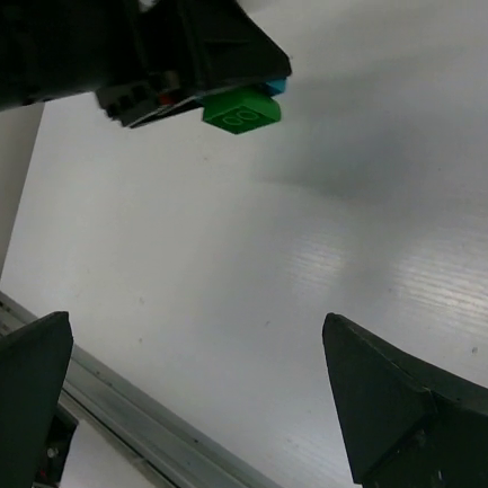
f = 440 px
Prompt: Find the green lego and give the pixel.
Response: 239,111

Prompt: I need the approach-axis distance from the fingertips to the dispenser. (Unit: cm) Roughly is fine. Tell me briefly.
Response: I can't find the dispenser in this picture.

